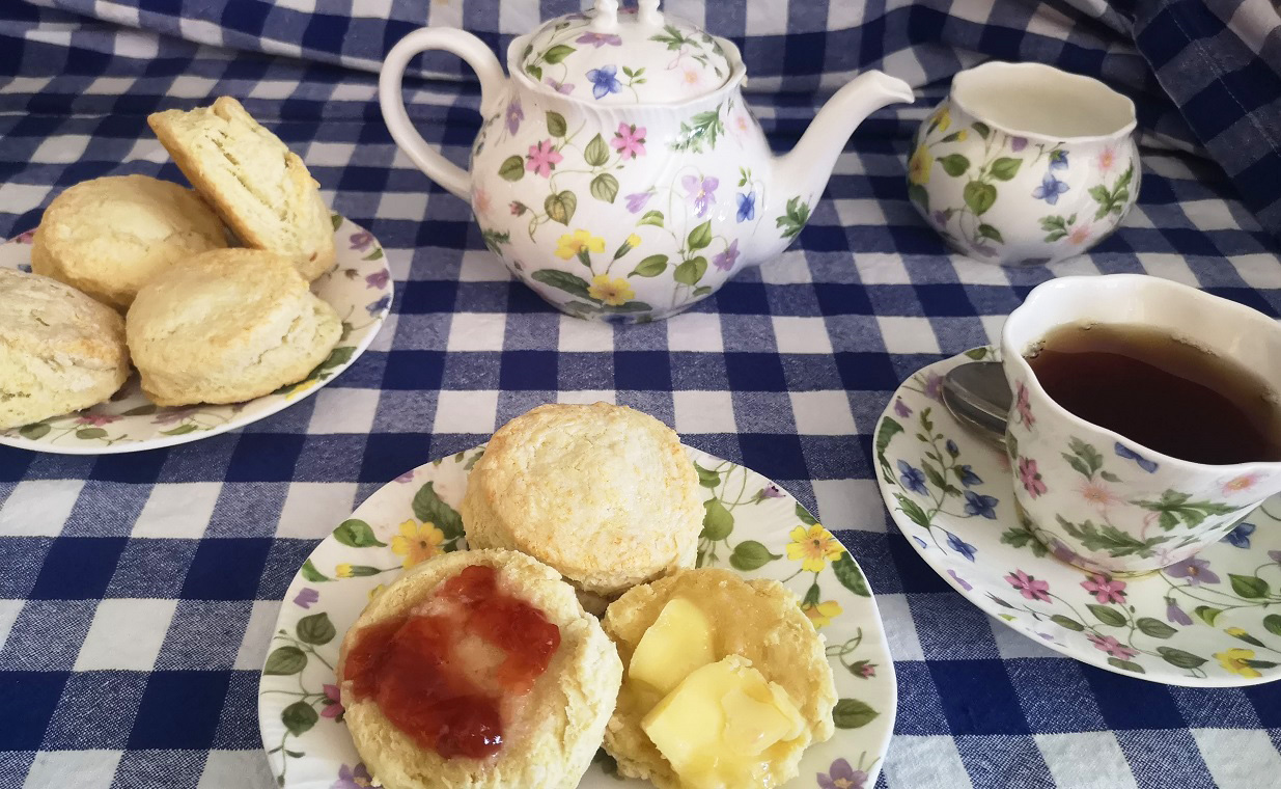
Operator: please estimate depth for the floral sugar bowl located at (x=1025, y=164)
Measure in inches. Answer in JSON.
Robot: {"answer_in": 15.8}
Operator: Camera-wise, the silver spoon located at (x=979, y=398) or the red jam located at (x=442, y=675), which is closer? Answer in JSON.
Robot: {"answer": "red jam"}
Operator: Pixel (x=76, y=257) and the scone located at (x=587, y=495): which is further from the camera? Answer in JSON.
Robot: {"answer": "pixel (x=76, y=257)"}
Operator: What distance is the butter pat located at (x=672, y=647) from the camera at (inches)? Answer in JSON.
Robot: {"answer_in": 9.9}
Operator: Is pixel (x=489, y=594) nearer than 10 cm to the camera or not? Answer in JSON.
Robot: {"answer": false}
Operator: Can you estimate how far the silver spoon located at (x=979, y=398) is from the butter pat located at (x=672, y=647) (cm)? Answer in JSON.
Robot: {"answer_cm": 14.2}
